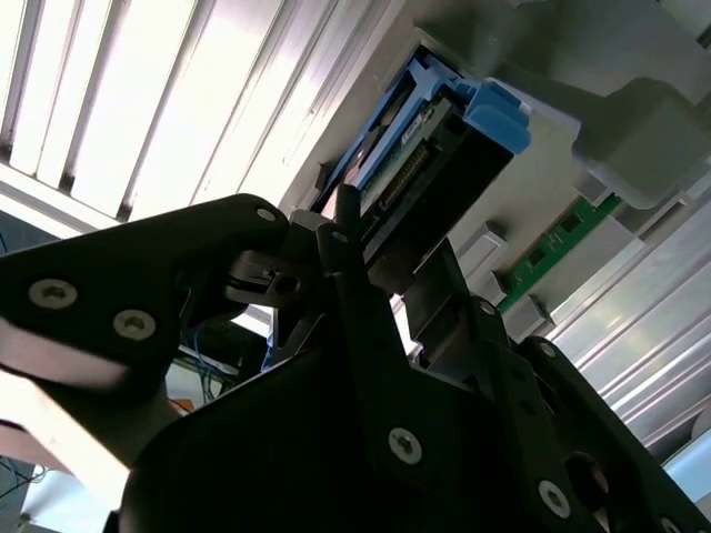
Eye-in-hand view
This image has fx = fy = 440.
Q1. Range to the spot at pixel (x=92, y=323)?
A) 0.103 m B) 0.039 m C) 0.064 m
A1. C)

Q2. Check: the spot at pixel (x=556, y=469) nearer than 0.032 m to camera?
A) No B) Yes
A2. A)

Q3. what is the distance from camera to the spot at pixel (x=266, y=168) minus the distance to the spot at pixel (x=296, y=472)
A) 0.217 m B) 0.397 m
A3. A)

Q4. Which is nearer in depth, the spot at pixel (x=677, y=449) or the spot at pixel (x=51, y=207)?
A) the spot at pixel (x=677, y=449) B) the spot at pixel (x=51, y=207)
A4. B)

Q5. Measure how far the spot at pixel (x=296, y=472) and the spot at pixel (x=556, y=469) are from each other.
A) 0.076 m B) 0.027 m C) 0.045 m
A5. C)

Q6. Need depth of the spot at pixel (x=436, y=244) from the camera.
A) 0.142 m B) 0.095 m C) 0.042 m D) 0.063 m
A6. A)

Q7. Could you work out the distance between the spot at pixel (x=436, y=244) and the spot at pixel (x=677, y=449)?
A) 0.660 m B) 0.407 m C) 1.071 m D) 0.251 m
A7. B)

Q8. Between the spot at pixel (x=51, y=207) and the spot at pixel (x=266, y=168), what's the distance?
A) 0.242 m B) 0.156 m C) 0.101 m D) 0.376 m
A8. B)

